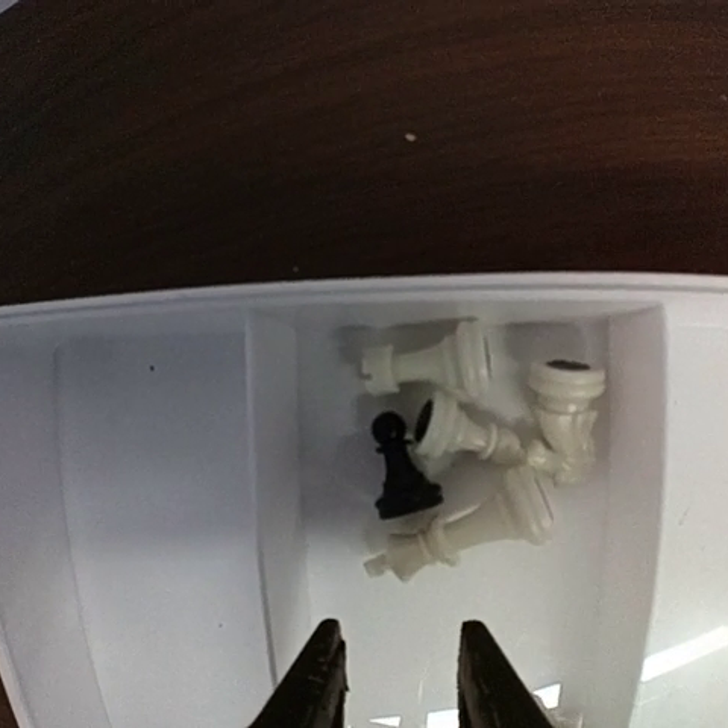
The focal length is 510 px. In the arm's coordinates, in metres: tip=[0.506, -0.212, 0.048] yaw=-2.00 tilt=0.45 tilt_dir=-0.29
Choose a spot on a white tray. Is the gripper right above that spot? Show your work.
White tray: pixel (169, 470)
Spot straight below the gripper: (410, 589)
Error right in the picture ~ -0.065 m
Error up in the picture ~ 0.029 m
Picture right, in the arm's axes = (cos(yaw), sin(yaw)) = (cos(-2.00), sin(-2.00)) = (-0.416, -0.909)
Picture up, in the arm's axes = (-sin(yaw), cos(yaw)) = (0.909, -0.416)
Move = error right * picture right + error up * picture up = -0.065 * (-0.416, -0.909) + 0.029 * (0.909, -0.416) = (0.053, 0.047) m
Goal = tip + move = (0.506, -0.212) + (0.053, 0.047) = (0.559, -0.165) m
Distance to move = sqrt(0.053**2 + 0.047**2) = 0.071 m
Lined up (within 0.02 m)? 0.071 >= 0.02, so no
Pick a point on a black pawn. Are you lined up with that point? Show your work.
Black pawn: pixel (408, 492)
Spot straight below the gripper: (410, 589)
Error right in the picture ~ 0.001 m
Error up in the picture ~ 0.028 m
Picture right, in the arm's axes = (cos(yaw), sin(yaw)) = (cos(-2.00), sin(-2.00)) = (-0.416, -0.909)
Picture up, in the arm's axes = (-sin(yaw), cos(yaw)) = (0.909, -0.416)
Move = error right * picture right + error up * picture up = 0.001 * (-0.416, -0.909) + 0.028 * (0.909, -0.416) = (0.025, -0.013) m
Goal = tip + move = (0.506, -0.212) + (0.025, -0.013) = (0.531, -0.225) m
Distance to move = sqrt(0.025**2 + (-0.013)**2) = 0.028 m
Lined up (within 0.02 m)? 0.028 >= 0.02, so no
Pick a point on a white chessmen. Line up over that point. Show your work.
White chessmen: pixel (455, 363)
Spot straight below the gripper: (410, 589)
Error right in the picture ~ 0.010 m
Error up in the picture ~ 0.056 m
Picture right, in the arm's axes = (cos(yaw), sin(yaw)) = (cos(-2.00), sin(-2.00)) = (-0.416, -0.909)
Picture up, in the arm's axes = (-sin(yaw), cos(yaw)) = (0.909, -0.416)
Move = error right * picture right + error up * picture up = 0.010 * (-0.416, -0.909) + 0.056 * (0.909, -0.416) = (0.047, -0.032) m
Goal = tip + move = (0.506, -0.212) + (0.047, -0.032) = (0.553, -0.244) m
Distance to move = sqrt(0.047**2 + (-0.032)**2) = 0.057 m
Lined up before moving (within 0.02 m)? 0.057 >= 0.02, so no
